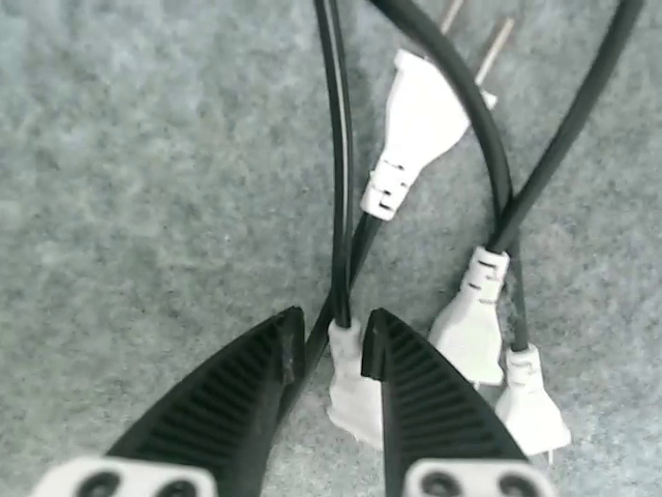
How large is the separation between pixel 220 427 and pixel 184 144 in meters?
0.071

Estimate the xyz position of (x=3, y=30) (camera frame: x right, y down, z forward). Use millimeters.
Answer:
(-77, -50, 105)

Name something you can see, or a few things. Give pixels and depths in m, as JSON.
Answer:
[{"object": "white two-prong plug", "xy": [351, 391], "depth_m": 0.143}]

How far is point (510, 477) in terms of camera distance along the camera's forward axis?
2.94 inches

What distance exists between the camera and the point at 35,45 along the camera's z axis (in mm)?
107

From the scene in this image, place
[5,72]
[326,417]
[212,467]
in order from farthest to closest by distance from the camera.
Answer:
[326,417] → [5,72] → [212,467]

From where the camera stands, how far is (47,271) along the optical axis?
12.9 cm

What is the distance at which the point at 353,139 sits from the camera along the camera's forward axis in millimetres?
126

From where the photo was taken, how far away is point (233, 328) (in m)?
0.145

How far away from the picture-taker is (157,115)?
117 mm

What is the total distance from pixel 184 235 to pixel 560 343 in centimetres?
13.3

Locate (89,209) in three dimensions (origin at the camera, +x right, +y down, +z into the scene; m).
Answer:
(-0.067, -0.010, 0.124)

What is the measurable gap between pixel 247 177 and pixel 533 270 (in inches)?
3.80

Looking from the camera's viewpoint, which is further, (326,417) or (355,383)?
(326,417)

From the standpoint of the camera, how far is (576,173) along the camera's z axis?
5.60 inches

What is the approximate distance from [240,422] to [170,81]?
81 mm

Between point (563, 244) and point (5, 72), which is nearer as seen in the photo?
point (5, 72)

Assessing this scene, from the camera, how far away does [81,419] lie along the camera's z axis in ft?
0.493
